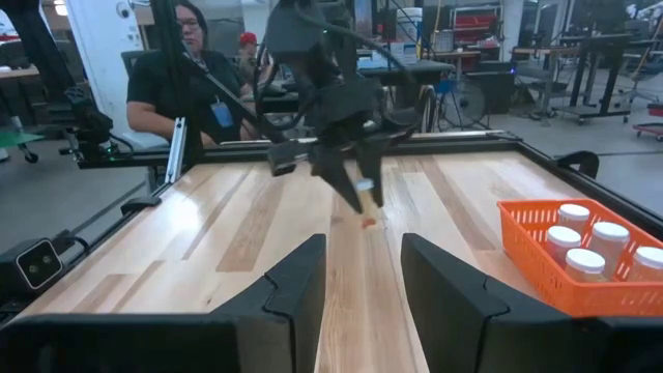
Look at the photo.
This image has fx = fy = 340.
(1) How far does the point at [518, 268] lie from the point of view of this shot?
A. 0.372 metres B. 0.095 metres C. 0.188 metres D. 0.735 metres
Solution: A
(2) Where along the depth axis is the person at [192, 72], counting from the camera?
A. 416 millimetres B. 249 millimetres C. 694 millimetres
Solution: C
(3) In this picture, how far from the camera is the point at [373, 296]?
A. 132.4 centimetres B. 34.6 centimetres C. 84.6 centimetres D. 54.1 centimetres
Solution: B
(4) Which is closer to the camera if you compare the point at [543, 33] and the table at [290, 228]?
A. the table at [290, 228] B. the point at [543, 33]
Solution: A
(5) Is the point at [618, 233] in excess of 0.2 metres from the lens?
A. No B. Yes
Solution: B
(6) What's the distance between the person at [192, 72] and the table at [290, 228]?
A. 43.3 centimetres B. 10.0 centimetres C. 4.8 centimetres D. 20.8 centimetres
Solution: A
